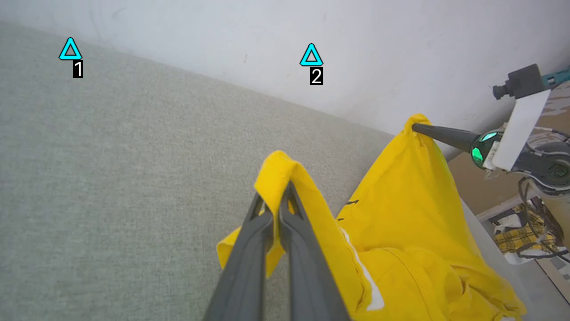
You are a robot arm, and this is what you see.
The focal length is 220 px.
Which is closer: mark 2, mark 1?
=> Mark 1, by the look of it.
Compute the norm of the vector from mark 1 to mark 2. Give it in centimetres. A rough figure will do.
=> Around 42 centimeters.
